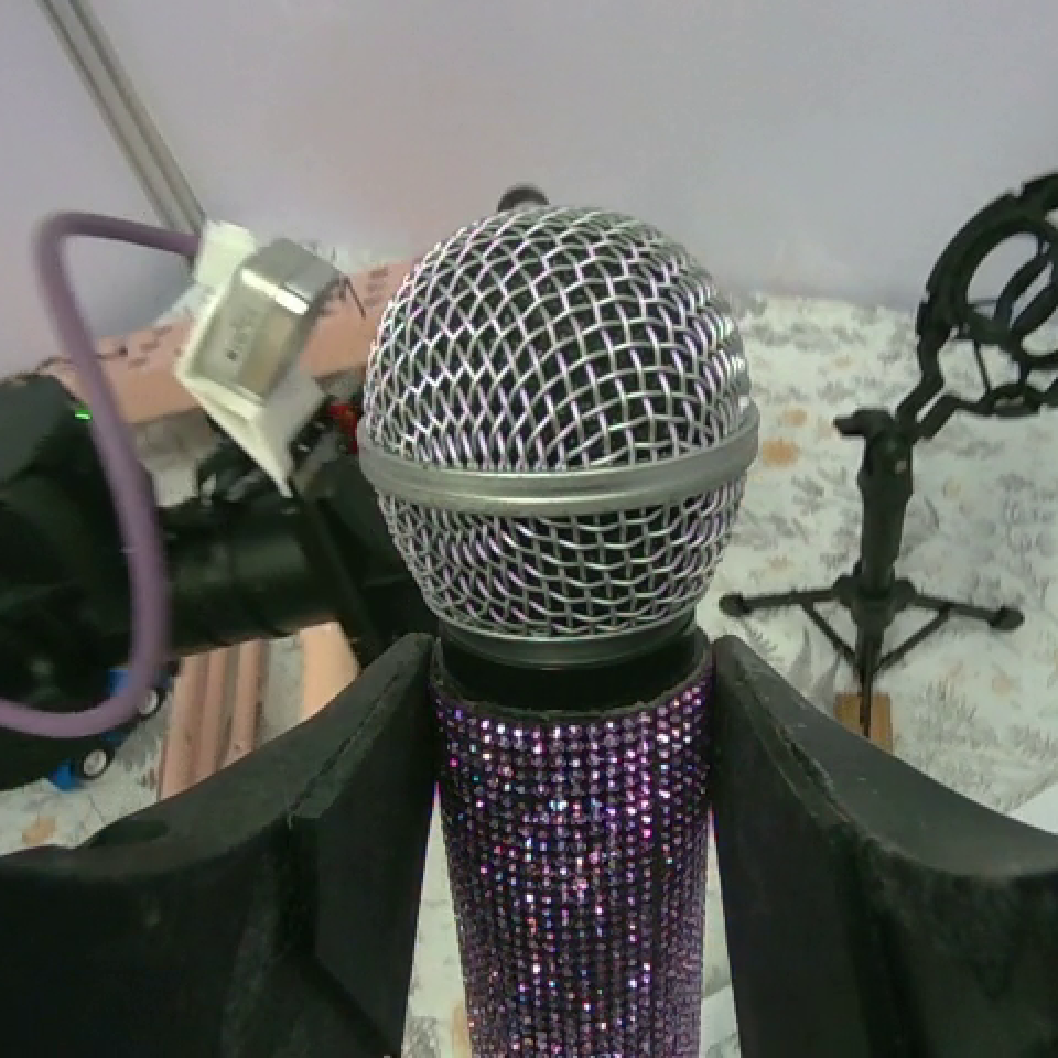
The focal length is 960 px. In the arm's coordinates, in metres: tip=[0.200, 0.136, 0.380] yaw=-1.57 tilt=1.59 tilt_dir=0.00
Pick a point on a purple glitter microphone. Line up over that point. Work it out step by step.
Purple glitter microphone: at (558, 424)
Where the gripper would land: (572, 657)
Offset right in the picture ≈ 0.009 m
Offset up in the picture ≈ -0.006 m (measured parallel to the ground, though from here the point appears above the landing spot)
Picture right, in the arm's axes = (cos(yaw), sin(yaw)) = (cos(-1.57), sin(-1.57)) = (0.001, -1.000)
Picture up, in the arm's axes = (-sin(yaw), cos(yaw)) = (1.000, 0.001)
Move = offset right · picture right + offset up · picture up = 0.009 · (0.001, -1.000) + (-0.006) · (1.000, 0.001) = (-0.006, -0.009) m
Target = tip + move = (0.200, 0.136) + (-0.006, -0.009) = (0.194, 0.127) m
Length of the move = √((-0.006)² + (-0.009)²) = 0.011 m
Lined up already (within 0.02 m)? 0.011 < 0.02, so yes
